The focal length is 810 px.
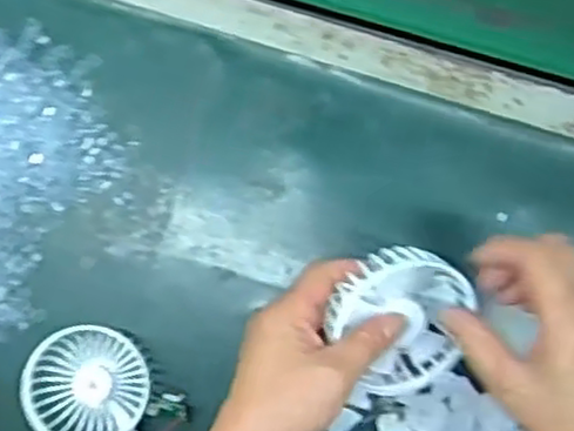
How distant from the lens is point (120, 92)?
2.144ft

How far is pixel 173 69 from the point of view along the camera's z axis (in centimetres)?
65.4

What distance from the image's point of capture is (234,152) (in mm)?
661

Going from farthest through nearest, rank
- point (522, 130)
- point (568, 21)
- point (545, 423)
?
point (568, 21) > point (522, 130) > point (545, 423)

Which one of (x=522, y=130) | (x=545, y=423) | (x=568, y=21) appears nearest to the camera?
(x=545, y=423)

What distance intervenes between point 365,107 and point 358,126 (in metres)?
0.02

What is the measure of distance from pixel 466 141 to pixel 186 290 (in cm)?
24.9

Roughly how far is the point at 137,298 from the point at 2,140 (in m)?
0.16

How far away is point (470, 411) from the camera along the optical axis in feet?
2.00

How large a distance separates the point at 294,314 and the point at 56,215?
275 mm

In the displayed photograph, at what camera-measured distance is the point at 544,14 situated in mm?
743

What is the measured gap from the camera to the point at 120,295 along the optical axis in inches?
25.33

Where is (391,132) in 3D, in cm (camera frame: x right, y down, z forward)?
(8.3, -6.6, 63.8)

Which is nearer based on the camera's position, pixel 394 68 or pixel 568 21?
pixel 394 68

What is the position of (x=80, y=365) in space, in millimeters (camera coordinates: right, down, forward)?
(-155, 114, 623)

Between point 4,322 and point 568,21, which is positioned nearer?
point 4,322

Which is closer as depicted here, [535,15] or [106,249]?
[106,249]

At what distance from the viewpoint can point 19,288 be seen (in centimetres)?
64.5

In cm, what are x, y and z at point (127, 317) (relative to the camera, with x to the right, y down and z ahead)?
(-12.4, 8.0, 64.1)

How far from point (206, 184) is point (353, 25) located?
183mm

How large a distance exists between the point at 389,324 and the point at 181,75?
298mm

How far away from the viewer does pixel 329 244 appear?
660 mm

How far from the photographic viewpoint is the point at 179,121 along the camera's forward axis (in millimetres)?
661
